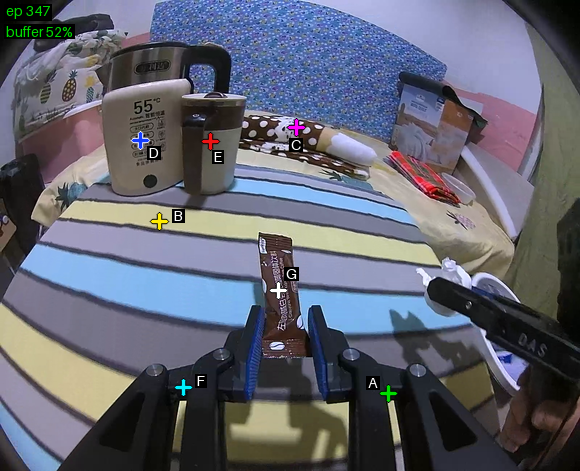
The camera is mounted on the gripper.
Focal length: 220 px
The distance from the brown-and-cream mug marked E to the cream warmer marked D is 9.9 cm.
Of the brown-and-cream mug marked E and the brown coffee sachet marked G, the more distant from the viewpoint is the brown-and-cream mug.
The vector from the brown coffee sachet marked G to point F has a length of 8.2 cm.
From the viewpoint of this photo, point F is 6.2 cm away.
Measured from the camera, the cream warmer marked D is 20.9 cm away.
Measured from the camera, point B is 22.9 cm away.
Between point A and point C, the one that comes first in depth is point A.
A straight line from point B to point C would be 56.2 cm long.
